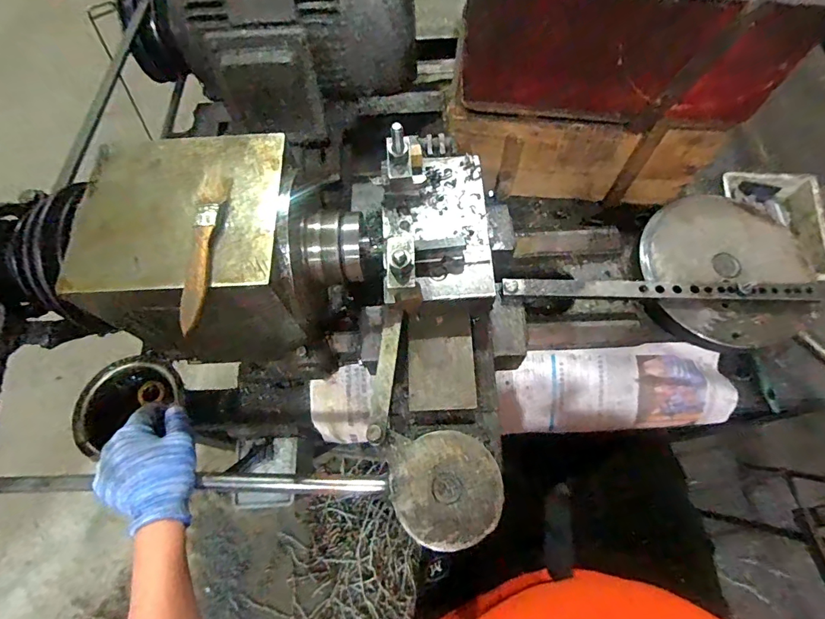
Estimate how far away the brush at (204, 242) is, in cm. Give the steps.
Opposite edges: (218, 169), (182, 332)
Physical span parallel to the image plane ≈ 13.4 cm
Apparent span = √((218 − 182)² + (332 − 169)²) = 167 px
Focal length ≈ 440 px
Distance = focal length × physical span ÷ apparent span = 440 × 13.4 ÷ 167 = 35.3 cm
